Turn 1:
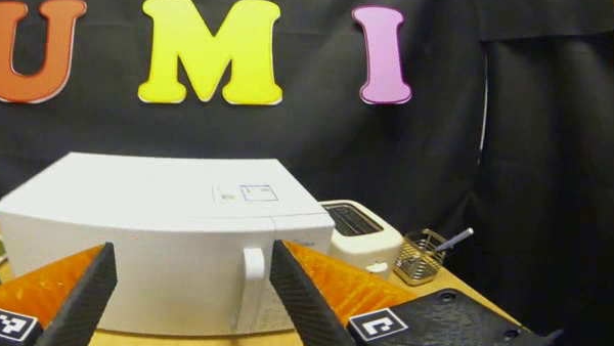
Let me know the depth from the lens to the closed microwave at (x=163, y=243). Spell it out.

three hundred four millimetres

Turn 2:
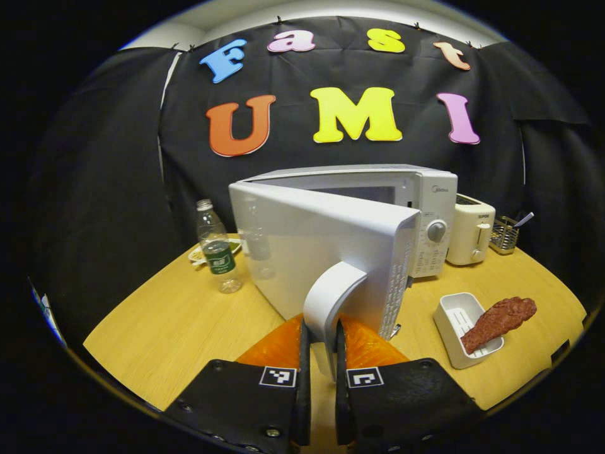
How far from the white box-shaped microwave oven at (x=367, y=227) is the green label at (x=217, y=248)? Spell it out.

three hundred twenty-eight millimetres

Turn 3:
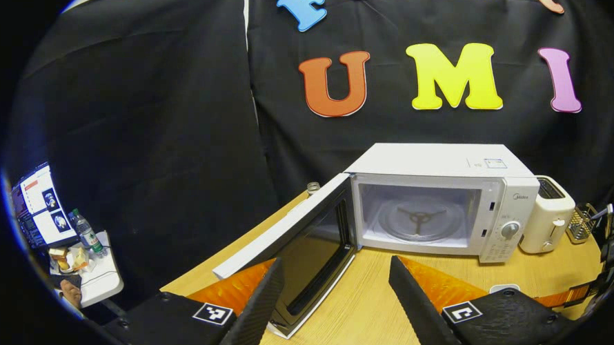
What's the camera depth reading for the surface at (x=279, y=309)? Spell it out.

two hundred ninety-one millimetres

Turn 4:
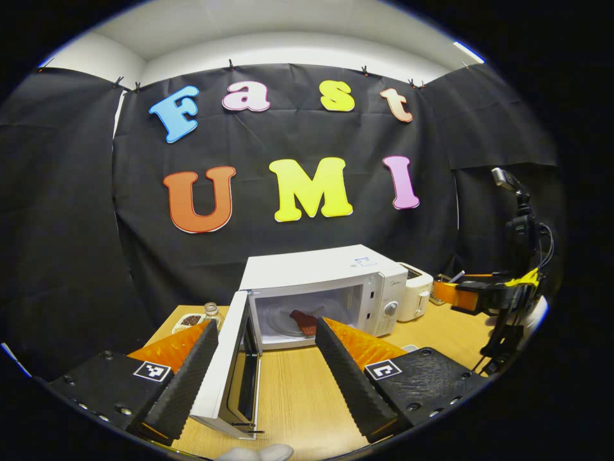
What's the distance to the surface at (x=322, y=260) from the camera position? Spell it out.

five hundred forty-one millimetres

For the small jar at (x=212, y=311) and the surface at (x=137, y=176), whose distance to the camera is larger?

the surface at (x=137, y=176)

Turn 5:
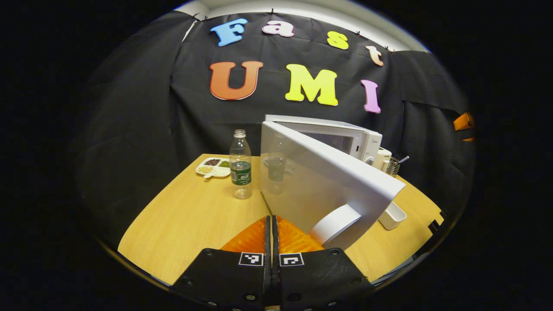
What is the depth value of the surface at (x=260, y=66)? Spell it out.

six hundred eighteen millimetres

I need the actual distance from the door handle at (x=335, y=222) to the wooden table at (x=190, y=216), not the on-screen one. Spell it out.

three hundred thirty-three millimetres

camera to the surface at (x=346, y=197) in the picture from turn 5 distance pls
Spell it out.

one hundred thirteen millimetres

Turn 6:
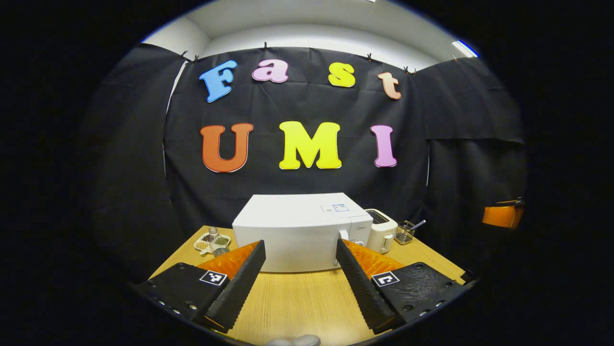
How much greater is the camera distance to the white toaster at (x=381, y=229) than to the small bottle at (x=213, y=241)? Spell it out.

one hundred thirteen millimetres

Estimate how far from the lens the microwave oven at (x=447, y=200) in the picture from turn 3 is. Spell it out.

five hundred forty-nine millimetres

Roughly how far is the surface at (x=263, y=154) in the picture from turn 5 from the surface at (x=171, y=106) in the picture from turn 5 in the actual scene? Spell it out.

six hundred sixty-five millimetres

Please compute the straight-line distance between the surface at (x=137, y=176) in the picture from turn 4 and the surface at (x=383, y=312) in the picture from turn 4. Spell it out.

one thousand eleven millimetres

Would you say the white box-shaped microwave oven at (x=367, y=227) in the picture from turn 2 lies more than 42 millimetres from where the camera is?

yep

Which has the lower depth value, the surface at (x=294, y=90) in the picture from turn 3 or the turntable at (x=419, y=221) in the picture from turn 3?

the turntable at (x=419, y=221) in the picture from turn 3

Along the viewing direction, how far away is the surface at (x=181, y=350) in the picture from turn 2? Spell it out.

two hundred twenty-eight millimetres

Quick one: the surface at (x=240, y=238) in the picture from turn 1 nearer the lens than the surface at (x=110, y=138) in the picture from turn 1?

yep

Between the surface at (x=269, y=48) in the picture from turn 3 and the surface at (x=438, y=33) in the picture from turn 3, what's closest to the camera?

the surface at (x=438, y=33) in the picture from turn 3

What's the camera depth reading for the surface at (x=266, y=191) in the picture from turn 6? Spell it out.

seven hundred sixty-six millimetres

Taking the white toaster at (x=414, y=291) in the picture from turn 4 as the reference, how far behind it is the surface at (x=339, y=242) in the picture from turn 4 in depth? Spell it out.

three hundred sixty-three millimetres

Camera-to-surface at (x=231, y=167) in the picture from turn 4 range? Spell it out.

seven hundred thirty-three millimetres

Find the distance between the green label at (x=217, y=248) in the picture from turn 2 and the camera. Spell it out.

three hundred sixty millimetres

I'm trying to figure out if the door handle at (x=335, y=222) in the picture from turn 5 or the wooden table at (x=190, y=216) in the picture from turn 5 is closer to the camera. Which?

the door handle

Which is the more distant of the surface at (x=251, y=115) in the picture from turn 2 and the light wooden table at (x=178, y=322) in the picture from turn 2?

the surface at (x=251, y=115) in the picture from turn 2

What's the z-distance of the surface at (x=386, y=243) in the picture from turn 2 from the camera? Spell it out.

ninety-five millimetres

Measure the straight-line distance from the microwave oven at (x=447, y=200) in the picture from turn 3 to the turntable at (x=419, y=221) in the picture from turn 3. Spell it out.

one hundred thirty-eight millimetres

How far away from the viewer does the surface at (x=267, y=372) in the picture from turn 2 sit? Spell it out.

sixty-two millimetres

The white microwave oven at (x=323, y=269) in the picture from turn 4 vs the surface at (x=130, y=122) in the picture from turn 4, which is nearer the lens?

the white microwave oven at (x=323, y=269) in the picture from turn 4

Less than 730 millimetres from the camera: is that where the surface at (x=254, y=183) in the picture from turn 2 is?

yep

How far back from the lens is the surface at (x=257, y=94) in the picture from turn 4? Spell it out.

seven hundred twenty-nine millimetres

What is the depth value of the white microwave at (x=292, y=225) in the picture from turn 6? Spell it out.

three hundred fifty-eight millimetres

